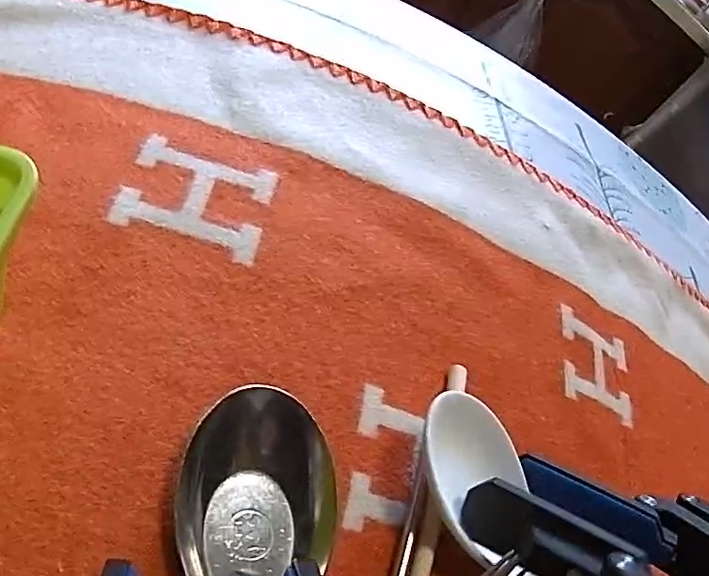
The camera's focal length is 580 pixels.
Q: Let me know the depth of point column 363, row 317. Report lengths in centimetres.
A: 18.1 centimetres
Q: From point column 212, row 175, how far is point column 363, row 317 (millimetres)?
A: 67 millimetres
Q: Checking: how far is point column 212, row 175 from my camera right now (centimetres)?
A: 18.5 centimetres
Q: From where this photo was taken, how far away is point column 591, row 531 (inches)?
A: 5.1 inches
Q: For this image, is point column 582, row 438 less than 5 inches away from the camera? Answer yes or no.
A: no
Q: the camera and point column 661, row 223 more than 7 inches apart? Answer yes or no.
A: yes
